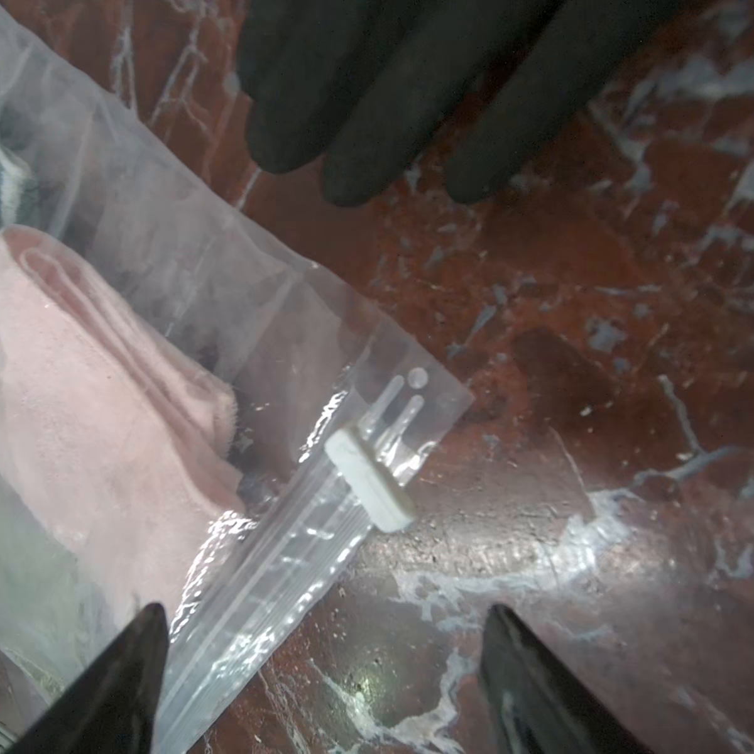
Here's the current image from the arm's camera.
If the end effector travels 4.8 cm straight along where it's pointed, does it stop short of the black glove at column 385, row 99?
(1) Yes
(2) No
1

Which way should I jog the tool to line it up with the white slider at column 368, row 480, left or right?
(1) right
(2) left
1

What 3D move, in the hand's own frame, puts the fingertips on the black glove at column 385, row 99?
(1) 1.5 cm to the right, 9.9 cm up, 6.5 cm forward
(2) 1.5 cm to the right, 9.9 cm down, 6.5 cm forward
1

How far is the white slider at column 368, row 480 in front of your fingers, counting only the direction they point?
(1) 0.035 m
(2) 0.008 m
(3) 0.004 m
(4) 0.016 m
1

